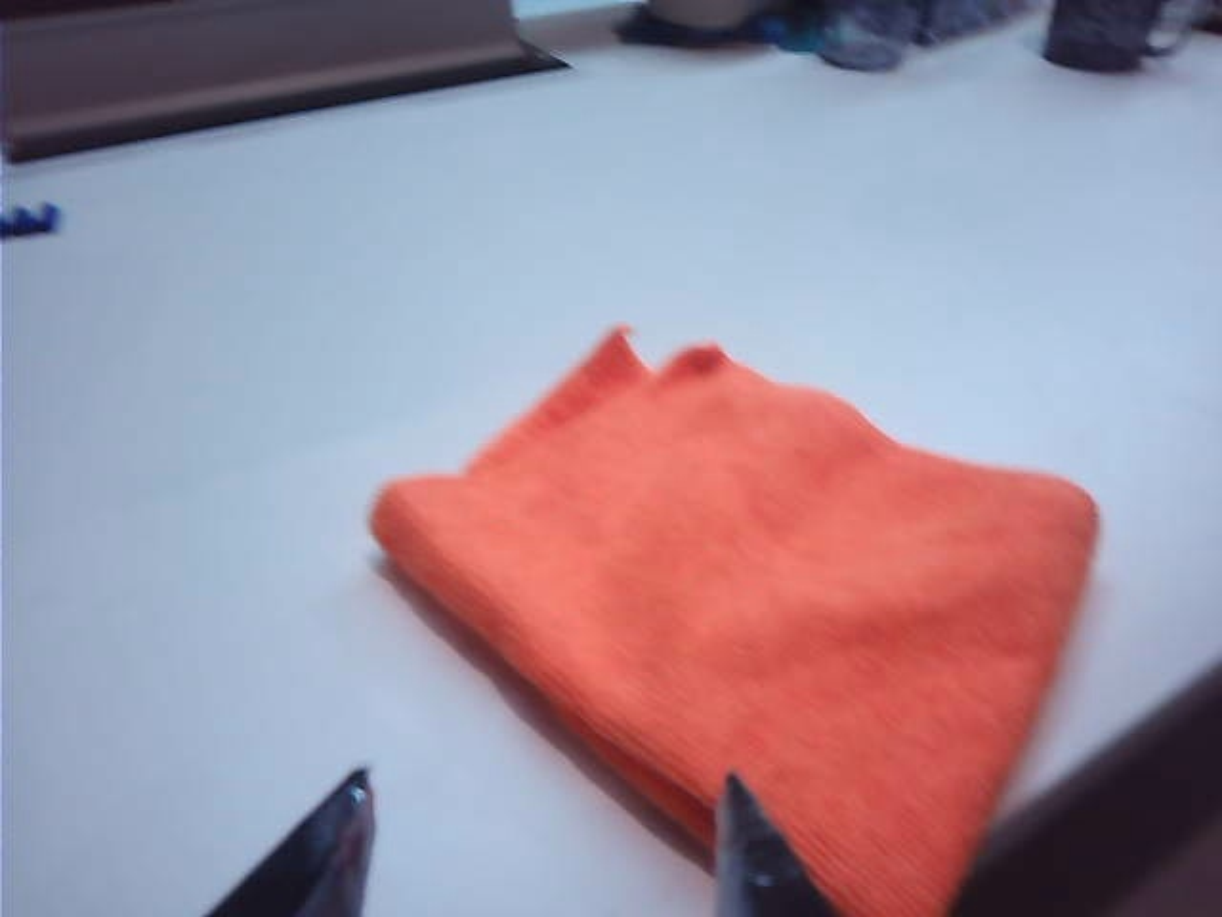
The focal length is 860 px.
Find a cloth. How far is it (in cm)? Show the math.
Pixel: (764, 595)
Endpoints: (393, 481), (1033, 728)
Span in pixels = √((1033 - 393)² + (728 - 481)²) = 686 px
Real span ≈ 18.7 cm
Distance = focal length · real span / span in pixels = 860 · 18.7 / 686 = 23.4 cm
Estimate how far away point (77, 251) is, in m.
0.421
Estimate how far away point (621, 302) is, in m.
0.388
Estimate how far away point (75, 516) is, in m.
0.284
